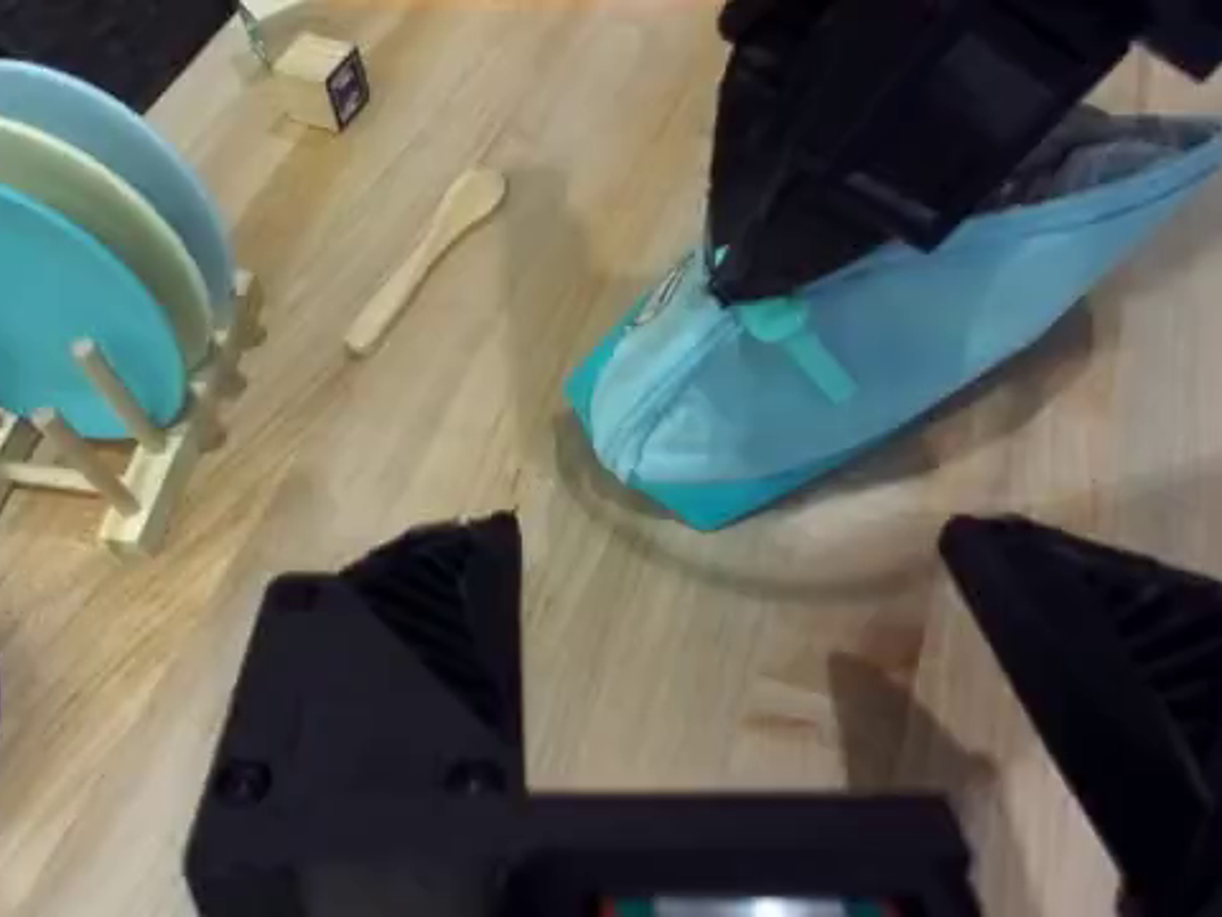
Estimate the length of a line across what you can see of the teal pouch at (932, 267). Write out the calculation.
Physical span ≈ 22.6 cm
Edge pixels: (597, 450), (1203, 120)
Apparent span = √((1203 − 597)² + (450 − 120)²) = 690 px
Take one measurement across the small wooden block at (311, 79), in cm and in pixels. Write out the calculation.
Physical span ≈ 4.4 cm
Edge pixels: (273, 70), (366, 93)
Apparent span = √((366 − 273)² + (93 − 70)²) = 96 px
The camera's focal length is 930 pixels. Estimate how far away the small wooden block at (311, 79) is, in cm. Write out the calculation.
Distance from the camera = focal length × physical span ÷ apparent span = 930 × 4.4 ÷ 96 = 42.6 cm
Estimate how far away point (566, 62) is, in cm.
46.2
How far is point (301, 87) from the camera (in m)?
0.43
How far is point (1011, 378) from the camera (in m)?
0.34
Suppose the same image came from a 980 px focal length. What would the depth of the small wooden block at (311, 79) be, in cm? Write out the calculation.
Distance from the camera = focal length × physical span ÷ apparent span = 980 × 4.4 ÷ 96 = 44.9 cm
